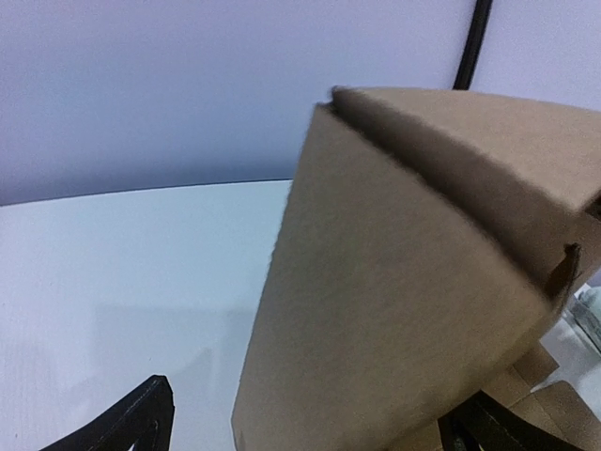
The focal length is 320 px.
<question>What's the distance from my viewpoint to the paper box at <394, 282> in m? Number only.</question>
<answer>0.054</answer>
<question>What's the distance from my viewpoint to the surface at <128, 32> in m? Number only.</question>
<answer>0.316</answer>
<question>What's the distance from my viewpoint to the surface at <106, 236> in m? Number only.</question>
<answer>0.307</answer>
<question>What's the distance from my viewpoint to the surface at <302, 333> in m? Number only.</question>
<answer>0.084</answer>
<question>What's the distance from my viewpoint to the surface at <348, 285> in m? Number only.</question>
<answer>0.066</answer>
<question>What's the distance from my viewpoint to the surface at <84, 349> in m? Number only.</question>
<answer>0.187</answer>
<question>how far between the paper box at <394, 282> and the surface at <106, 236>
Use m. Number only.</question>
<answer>0.333</answer>
